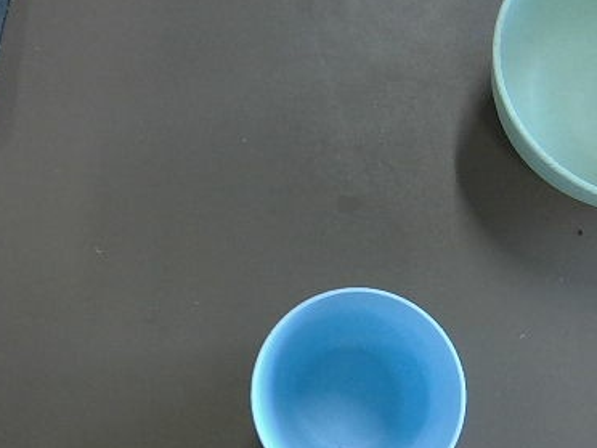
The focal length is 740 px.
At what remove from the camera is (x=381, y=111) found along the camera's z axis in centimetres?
38.4

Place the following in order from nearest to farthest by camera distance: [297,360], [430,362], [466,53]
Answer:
[430,362] → [297,360] → [466,53]

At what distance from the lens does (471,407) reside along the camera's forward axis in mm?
346

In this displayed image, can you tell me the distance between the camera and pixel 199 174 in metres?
0.377

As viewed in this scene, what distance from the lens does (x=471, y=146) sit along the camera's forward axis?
378mm

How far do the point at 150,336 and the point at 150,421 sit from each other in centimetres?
4.0

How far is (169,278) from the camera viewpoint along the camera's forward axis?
363 mm

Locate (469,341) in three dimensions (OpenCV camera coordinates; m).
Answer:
(0.081, 0.056, 0.353)

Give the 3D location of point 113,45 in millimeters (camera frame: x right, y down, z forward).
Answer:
(-99, -95, 396)

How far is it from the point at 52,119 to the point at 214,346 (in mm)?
147

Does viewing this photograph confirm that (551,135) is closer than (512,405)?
No

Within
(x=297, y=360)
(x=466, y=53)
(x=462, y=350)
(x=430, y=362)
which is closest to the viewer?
(x=430, y=362)

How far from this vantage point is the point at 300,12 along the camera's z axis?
39.9 cm

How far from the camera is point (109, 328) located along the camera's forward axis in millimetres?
357

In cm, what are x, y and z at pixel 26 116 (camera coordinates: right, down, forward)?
(-14.3, -5.6, 38.6)

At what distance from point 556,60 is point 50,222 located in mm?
265

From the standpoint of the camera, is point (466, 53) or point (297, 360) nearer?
point (297, 360)

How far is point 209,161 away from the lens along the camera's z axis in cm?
37.9

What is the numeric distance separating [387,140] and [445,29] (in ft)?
0.224

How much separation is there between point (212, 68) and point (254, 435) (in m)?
0.189

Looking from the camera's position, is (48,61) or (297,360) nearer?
(297,360)

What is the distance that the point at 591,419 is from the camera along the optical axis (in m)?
0.343

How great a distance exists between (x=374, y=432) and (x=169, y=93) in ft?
0.655
